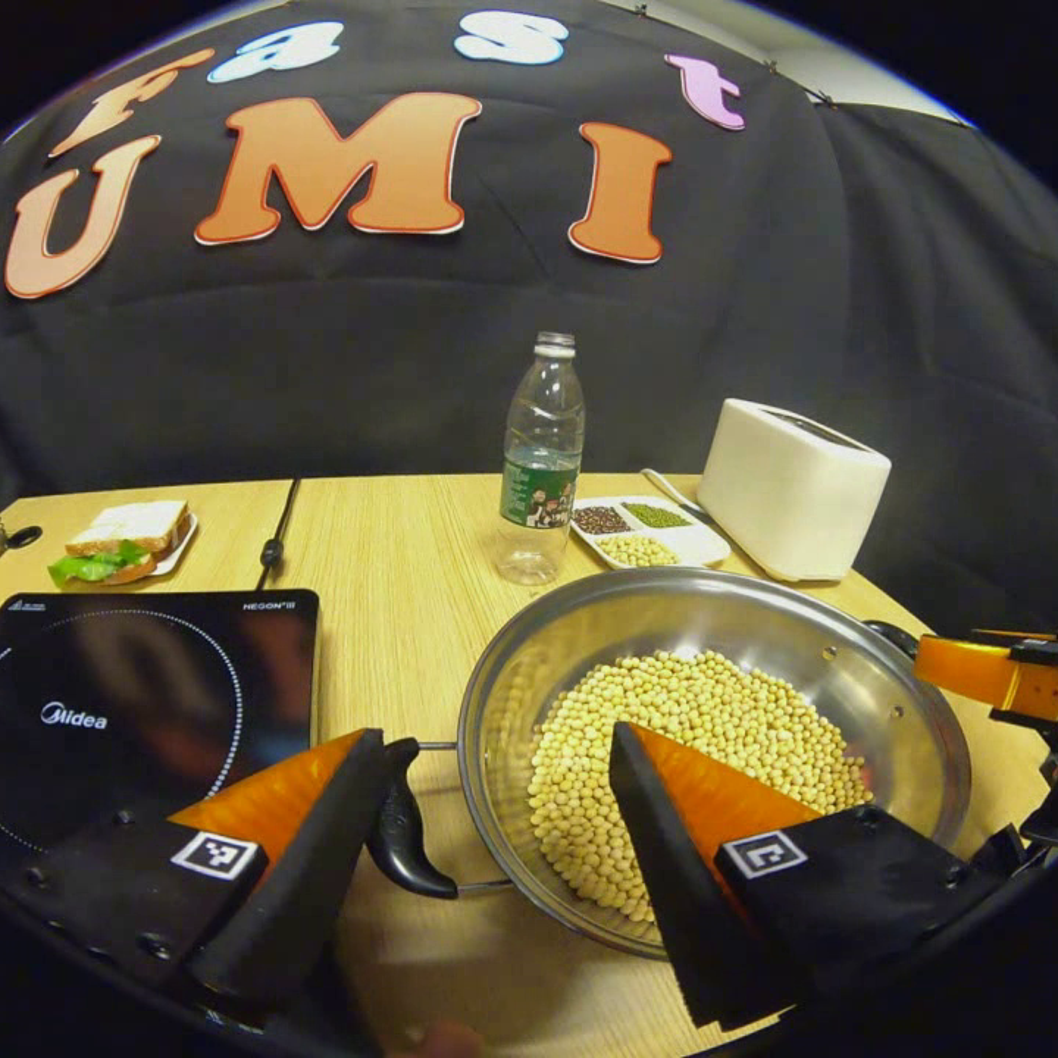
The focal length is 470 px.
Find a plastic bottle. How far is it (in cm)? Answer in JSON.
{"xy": [542, 445], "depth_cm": 35.4}
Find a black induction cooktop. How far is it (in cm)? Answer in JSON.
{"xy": [125, 700], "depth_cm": 18.9}
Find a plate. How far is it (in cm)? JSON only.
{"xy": [694, 541], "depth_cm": 46.8}
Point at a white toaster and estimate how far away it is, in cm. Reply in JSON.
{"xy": [791, 487], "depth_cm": 39.4}
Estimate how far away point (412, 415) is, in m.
0.642
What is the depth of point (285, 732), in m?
0.197
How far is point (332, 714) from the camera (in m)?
0.268
